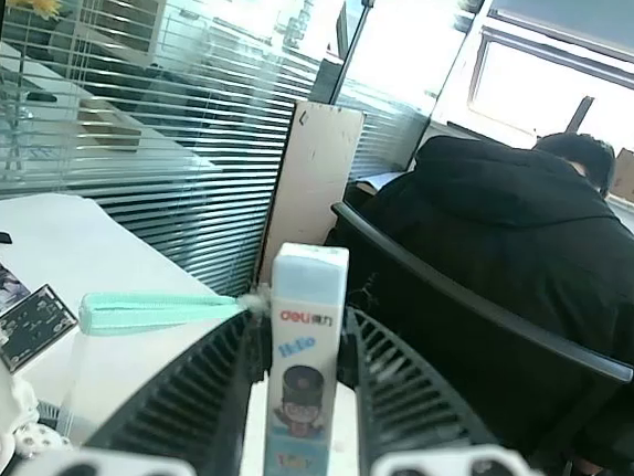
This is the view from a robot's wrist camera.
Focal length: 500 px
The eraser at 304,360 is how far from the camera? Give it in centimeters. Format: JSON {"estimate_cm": 12.8}
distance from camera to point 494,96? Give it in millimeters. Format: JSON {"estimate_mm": 2111}
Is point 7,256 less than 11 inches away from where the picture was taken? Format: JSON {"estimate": false}
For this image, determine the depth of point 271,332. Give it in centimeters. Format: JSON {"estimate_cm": 12.8}
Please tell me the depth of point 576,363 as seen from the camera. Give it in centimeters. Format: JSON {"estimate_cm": 59.5}
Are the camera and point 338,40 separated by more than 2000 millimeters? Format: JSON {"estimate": false}
